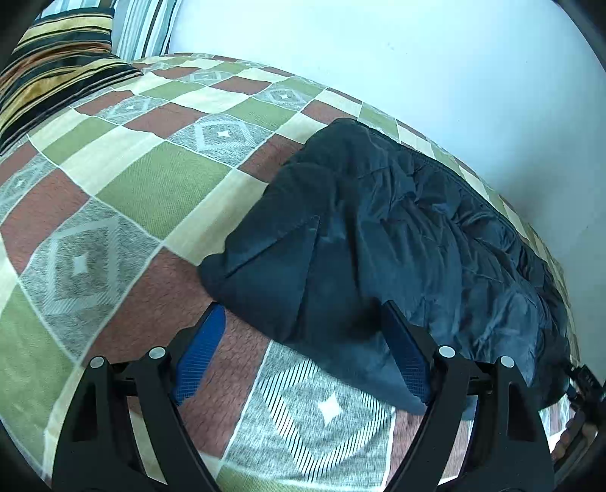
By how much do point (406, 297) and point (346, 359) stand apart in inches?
2.19

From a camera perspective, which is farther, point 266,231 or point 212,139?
point 212,139

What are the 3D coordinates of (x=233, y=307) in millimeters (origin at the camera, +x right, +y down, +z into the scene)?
(-39, 33, 126)

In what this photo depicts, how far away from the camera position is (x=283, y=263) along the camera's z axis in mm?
128

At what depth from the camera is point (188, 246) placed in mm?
162

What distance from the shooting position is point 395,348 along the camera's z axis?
9.6 cm

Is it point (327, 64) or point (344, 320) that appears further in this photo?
point (327, 64)

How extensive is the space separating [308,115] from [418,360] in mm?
418

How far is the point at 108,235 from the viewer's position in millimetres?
141

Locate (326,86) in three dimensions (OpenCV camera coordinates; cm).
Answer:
(6.5, -43.0, 51.7)

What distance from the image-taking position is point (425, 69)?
0.393 m

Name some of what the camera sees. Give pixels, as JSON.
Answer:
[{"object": "dark navy jacket", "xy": [398, 242]}, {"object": "striped pillow", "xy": [57, 68]}, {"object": "pale wall", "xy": [379, 49]}]

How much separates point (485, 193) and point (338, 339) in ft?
1.846

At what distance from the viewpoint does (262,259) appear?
127 millimetres

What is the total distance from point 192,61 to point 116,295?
2.326 feet

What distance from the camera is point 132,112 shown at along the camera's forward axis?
0.259 m

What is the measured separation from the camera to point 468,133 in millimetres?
476

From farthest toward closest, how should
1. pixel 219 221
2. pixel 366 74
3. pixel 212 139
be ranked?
pixel 366 74 > pixel 212 139 > pixel 219 221
